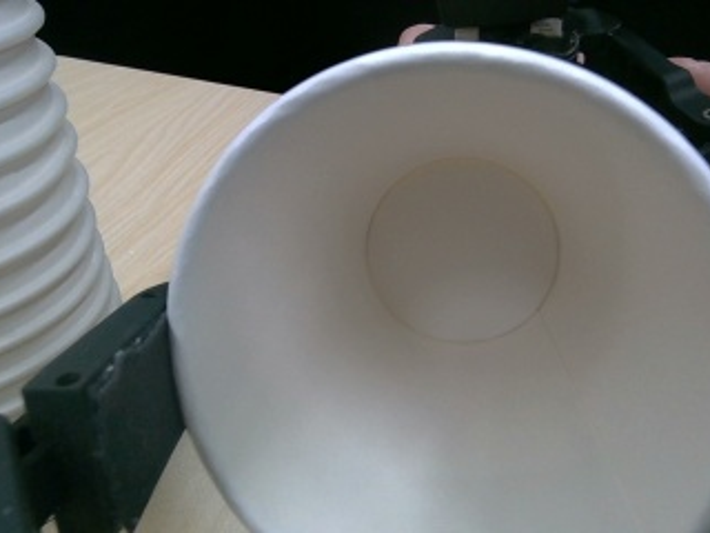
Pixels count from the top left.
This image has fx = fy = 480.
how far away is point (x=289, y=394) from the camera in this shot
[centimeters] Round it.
9 cm
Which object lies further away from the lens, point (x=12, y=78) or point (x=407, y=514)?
Point (x=12, y=78)
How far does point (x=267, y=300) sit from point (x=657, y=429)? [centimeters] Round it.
7 cm
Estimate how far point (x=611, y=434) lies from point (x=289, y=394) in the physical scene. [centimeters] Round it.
6 cm
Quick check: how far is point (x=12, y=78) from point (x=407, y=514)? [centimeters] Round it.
13 cm
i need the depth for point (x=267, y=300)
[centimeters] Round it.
9 cm
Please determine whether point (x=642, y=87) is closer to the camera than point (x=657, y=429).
No
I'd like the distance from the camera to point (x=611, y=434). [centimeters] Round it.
8 cm
